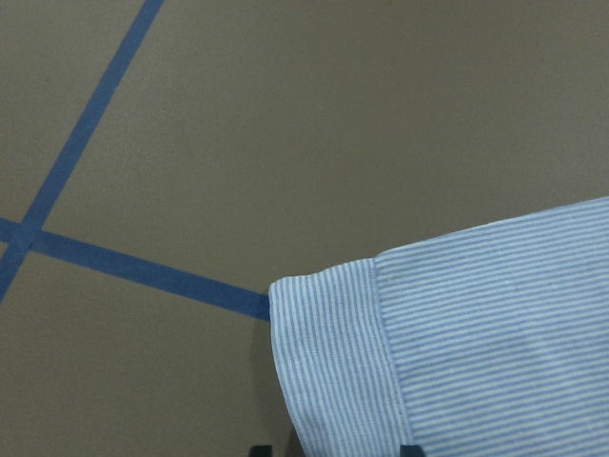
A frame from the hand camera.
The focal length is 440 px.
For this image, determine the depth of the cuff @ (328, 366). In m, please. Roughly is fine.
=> Roughly 0.16m.
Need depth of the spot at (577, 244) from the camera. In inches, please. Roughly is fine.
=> Roughly 7in.
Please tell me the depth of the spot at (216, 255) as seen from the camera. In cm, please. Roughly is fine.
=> Roughly 19cm.
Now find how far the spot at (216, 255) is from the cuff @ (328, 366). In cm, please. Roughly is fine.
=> Roughly 7cm.
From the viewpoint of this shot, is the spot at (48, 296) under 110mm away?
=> No.
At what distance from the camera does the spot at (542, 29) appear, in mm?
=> Roughly 226mm.
